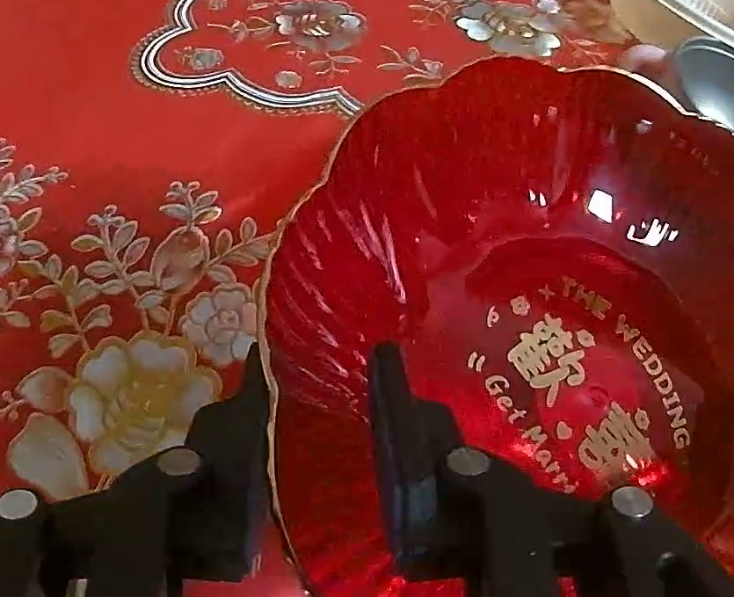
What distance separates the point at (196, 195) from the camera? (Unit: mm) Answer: About 197 mm
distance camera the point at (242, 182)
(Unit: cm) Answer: About 20.2 cm
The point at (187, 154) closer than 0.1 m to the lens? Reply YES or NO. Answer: NO
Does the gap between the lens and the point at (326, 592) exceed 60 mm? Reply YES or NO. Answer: YES
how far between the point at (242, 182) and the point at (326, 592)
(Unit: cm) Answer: About 15.3 cm
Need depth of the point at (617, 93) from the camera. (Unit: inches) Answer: About 6.7 in
